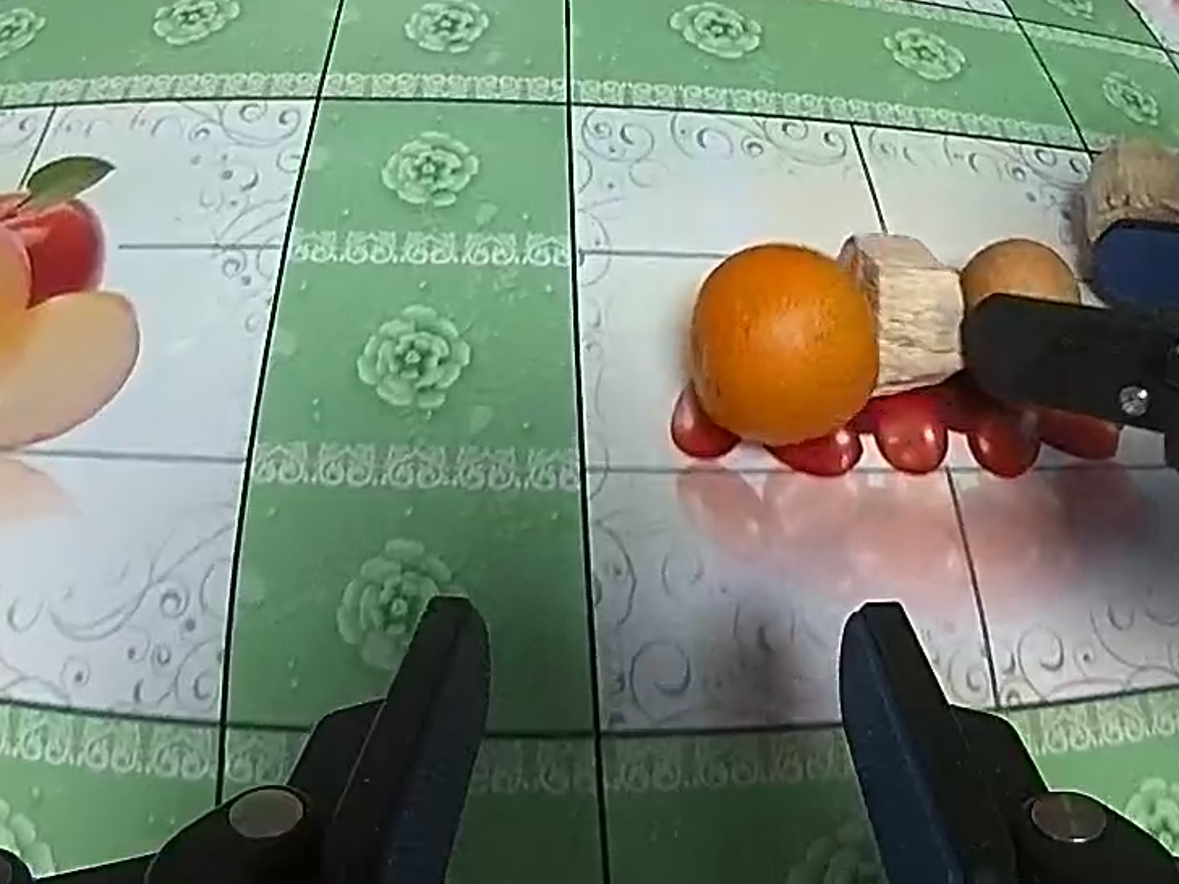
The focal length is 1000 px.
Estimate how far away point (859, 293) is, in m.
0.165
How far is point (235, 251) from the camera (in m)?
0.186
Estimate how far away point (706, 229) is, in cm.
20.6
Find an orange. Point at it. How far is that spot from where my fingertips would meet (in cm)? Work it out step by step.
Where the fingertips would meet: pixel (659, 653), depth ≈ 13.1 cm
Orange: pixel (784, 339), depth ≈ 15.8 cm
Forward = object depth - fingertip depth = 15.8 - 13.1 = 2.7 cm
Right of the fingertips ≈ 2.0 cm
Down from the fingertips ≈ -4.3 cm
Distance = √(forward² + right² + down²) = √(2.7² + 2.0² + (-4.3)²) = 5.5 cm
